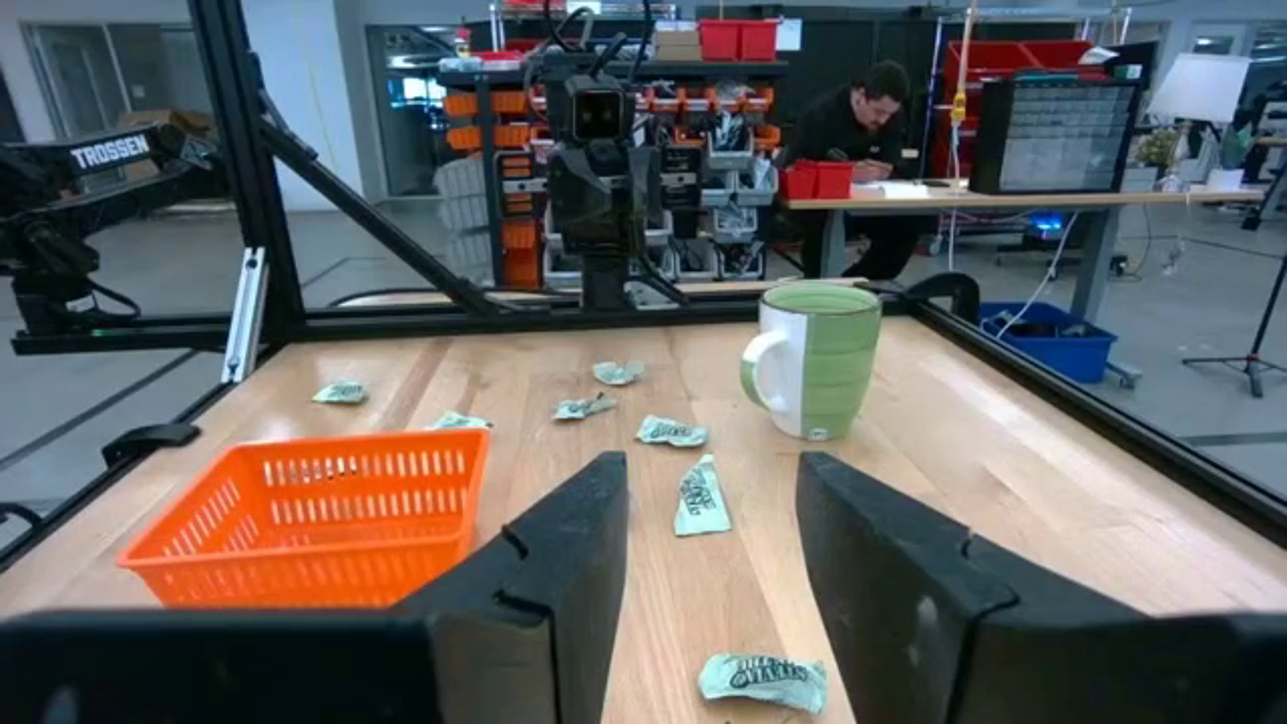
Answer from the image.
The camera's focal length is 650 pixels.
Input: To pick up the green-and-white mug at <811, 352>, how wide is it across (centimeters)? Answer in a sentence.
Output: To fit around the green-and-white mug at <811, 352>, the fingers should spread 9.1 centimeters.
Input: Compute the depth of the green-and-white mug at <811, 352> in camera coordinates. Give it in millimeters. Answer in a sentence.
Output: From the viewpoint of this photo, the green-and-white mug at <811, 352> is 454 millimeters away.
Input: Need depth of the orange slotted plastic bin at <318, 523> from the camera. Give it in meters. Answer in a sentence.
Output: From where the picture was taken, the orange slotted plastic bin at <318, 523> is about 0.392 meters away.
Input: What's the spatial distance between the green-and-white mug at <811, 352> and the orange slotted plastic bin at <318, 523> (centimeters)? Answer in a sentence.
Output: The distance of the green-and-white mug at <811, 352> from the orange slotted plastic bin at <318, 523> is about 33.6 centimeters.
